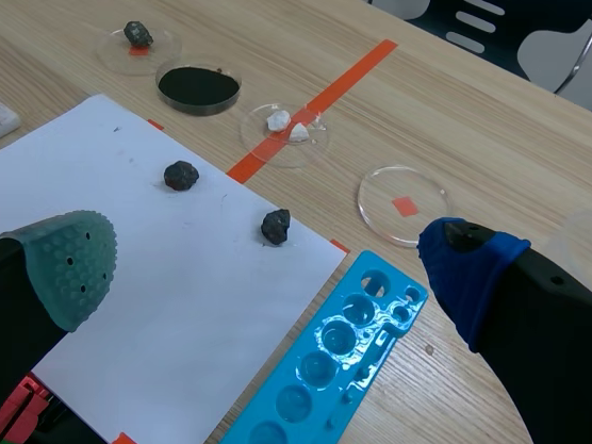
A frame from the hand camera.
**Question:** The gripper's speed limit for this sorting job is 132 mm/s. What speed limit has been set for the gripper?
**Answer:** 132 mm/s

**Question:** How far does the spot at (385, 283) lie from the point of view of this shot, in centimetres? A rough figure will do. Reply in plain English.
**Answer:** 27 centimeters or so.

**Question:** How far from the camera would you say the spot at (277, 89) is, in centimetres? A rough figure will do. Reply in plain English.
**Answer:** It's about 47 centimeters away.

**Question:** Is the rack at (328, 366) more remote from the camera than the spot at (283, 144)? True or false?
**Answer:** False

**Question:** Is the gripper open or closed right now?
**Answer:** The gripper is open.

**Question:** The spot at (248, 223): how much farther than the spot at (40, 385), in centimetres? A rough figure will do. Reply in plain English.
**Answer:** 9 centimeters, approximately.

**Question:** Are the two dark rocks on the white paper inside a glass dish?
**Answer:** No, they aren't.

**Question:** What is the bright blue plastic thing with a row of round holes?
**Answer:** A tube rack or holder

